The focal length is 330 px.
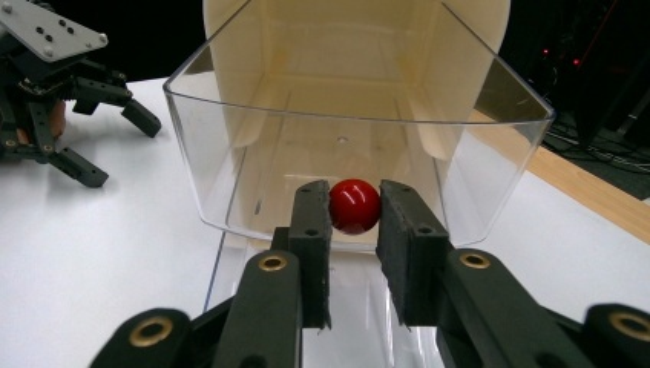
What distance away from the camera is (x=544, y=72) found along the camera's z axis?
1.690 m

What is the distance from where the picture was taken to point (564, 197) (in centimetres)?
33.1

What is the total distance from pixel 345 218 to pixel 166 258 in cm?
19.9

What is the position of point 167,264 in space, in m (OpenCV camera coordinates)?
(-0.116, 0.060, 0.246)

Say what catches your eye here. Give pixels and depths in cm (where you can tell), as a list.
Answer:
- cream housing (480, 29)
- red knob (353, 206): 10.1 cm
- clear drawer wall (230, 177)

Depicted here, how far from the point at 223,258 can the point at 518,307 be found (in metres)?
0.228

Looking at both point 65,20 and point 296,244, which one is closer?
point 296,244

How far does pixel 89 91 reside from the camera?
324 mm

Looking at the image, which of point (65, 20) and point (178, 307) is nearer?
point (178, 307)

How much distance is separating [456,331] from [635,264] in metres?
0.305

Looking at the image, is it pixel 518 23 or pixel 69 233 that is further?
pixel 518 23

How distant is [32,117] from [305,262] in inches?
12.53

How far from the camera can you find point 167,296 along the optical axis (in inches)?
8.89

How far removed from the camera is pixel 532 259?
10.58 inches

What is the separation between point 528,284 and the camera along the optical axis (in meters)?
0.250

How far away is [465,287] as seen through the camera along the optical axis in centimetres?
6.2

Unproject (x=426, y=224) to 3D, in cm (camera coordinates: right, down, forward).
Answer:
(2.4, 1.0, 7.8)

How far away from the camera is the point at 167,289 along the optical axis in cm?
23.1
